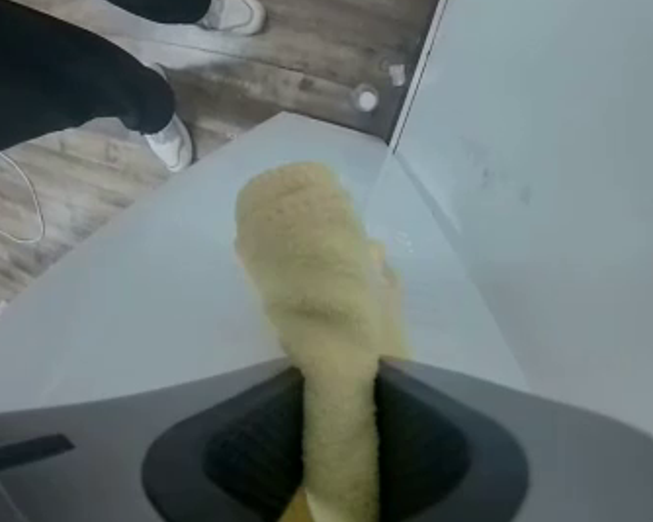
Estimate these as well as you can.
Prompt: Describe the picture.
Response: A gripper holds a bunched yellow cloth over a glossy white surface beside a white panel, with a person's dark-clothed legs and white shoes on the floor at the upper left.

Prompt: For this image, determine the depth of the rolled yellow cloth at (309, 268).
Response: 103 mm

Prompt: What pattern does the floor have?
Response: The floor has a wood-grain pattern in greyish-brown tones.

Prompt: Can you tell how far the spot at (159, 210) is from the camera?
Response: 191 mm

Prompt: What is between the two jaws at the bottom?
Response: A yellow cloth

